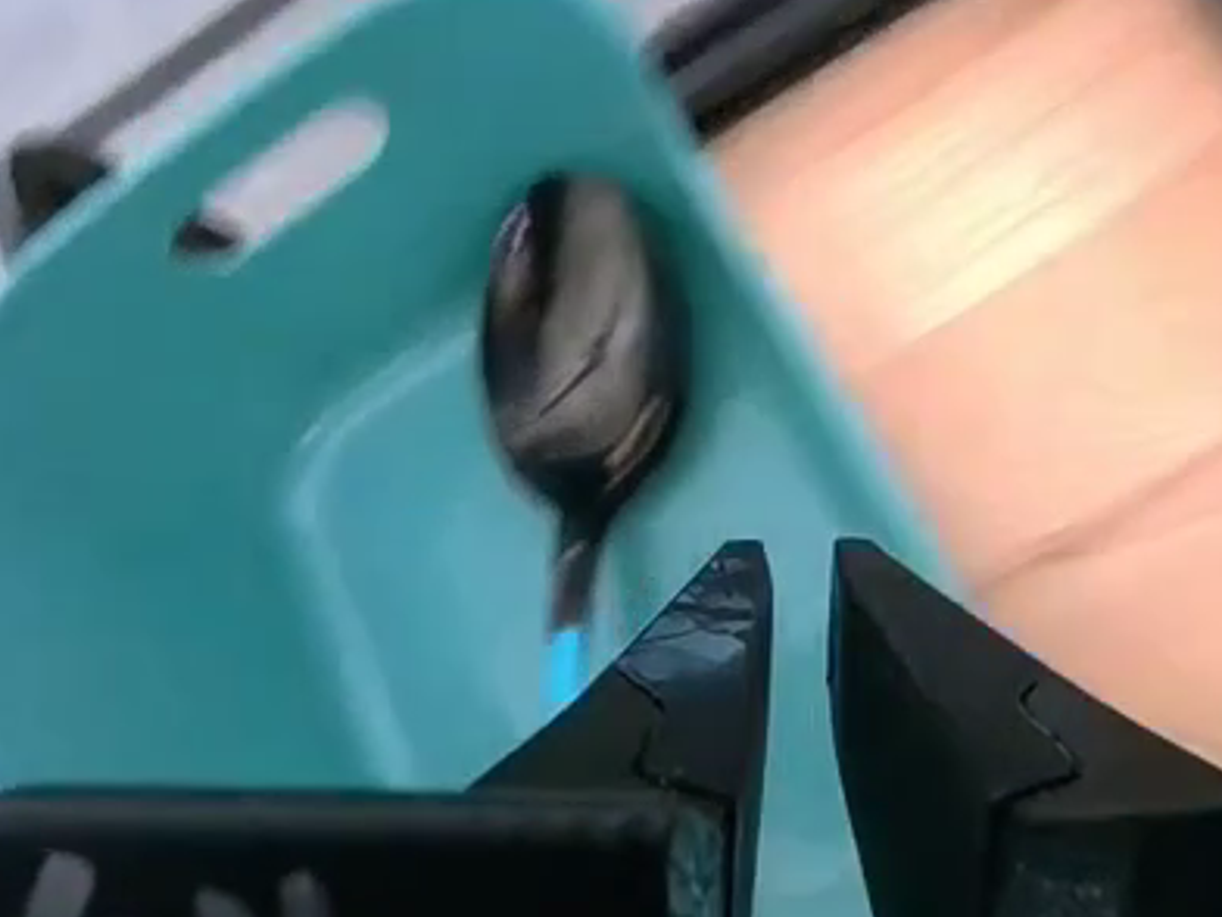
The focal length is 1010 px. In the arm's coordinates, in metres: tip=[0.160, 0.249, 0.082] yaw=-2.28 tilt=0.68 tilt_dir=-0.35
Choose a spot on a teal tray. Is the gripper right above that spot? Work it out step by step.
Teal tray: at (163, 447)
Where the gripper would land: (887, 651)
Error right in the picture ≈ -0.149 m
Error up in the picture ≈ 0.045 m
Picture right, in the arm's axes = (cos(yaw), sin(yaw)) = (cos(-2.28), sin(-2.28)) = (-0.651, -0.759)
Picture up, in the arm's axes = (-sin(yaw), cos(yaw)) = (0.759, -0.651)
Move = error right × picture right + error up × picture up = -0.149 × (-0.651, -0.759) + 0.045 × (0.759, -0.651) = (0.131, 0.084) m
Goal = tip + move = (0.160, 0.249) + (0.131, 0.084) = (0.291, 0.333) m
Distance to move = √(0.131² + 0.084²) = 0.156 m
Lined up (within 0.02 m)? 0.156 ≥ 0.02, so no
